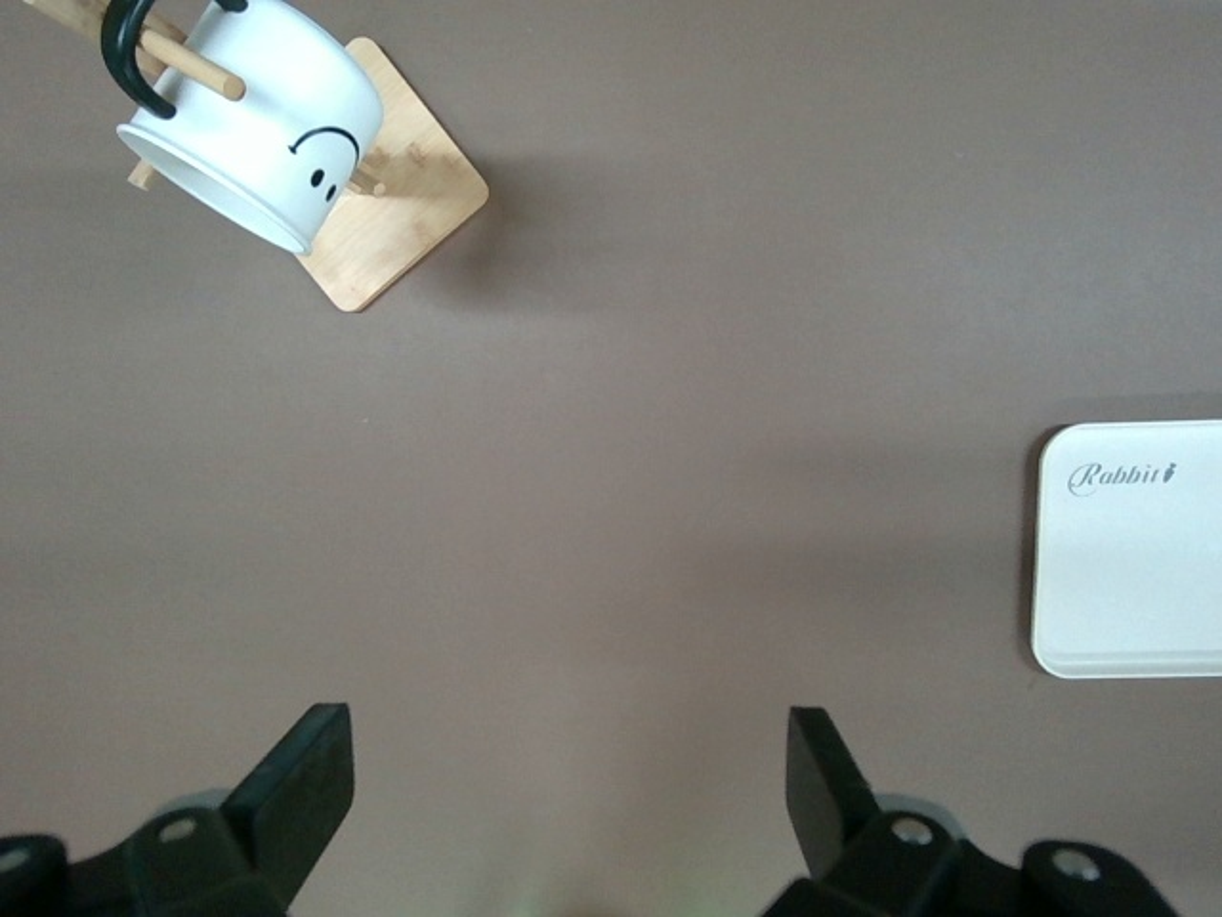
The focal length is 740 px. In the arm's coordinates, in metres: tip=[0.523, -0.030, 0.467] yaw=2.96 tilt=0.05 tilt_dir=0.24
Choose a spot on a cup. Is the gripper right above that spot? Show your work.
Cup: at (270, 157)
Spot straight below the gripper: (628, 480)
Gap right in the picture: about -0.149 m
Gap up in the picture: about 0.185 m
Picture right, in the arm's axes = (cos(yaw), sin(yaw)) = (cos(2.96), sin(2.96)) = (-0.984, 0.181)
Picture up, in the arm's axes = (-sin(yaw), cos(yaw)) = (-0.181, -0.984)
Move = gap right * picture right + gap up * picture up = -0.149 * (-0.984, 0.181) + 0.185 * (-0.181, -0.984) = (0.113, -0.209) m
New position = tip + move = (0.523, -0.030) + (0.113, -0.209) = (0.636, -0.239) m
Distance to move = sqrt(0.113^2 + (-0.209)^2) = 0.238 m
Lined up (within 0.02 m)? 0.238 >= 0.02, so no
